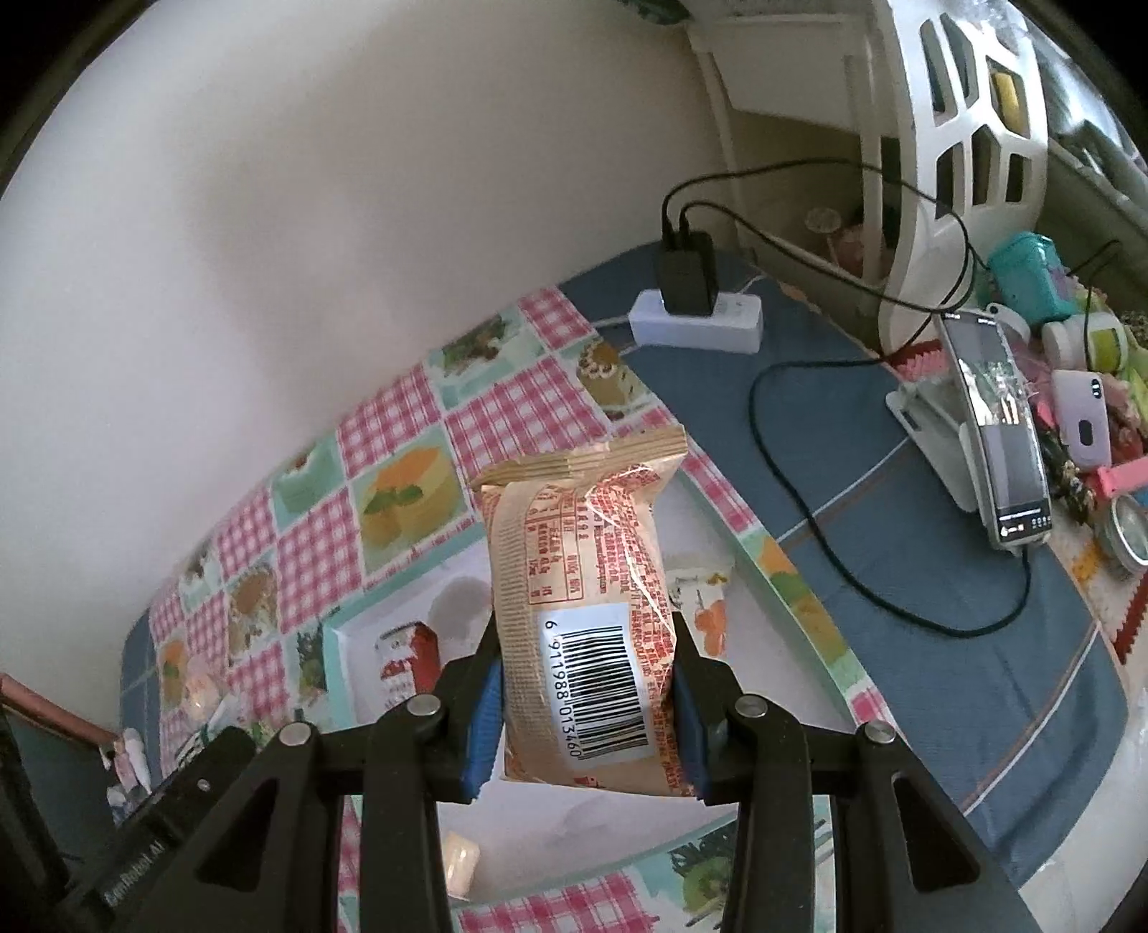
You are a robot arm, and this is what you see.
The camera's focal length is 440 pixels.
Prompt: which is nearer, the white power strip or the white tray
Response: the white tray

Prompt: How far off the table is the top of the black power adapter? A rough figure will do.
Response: 10 cm

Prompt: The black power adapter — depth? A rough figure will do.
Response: 30 cm

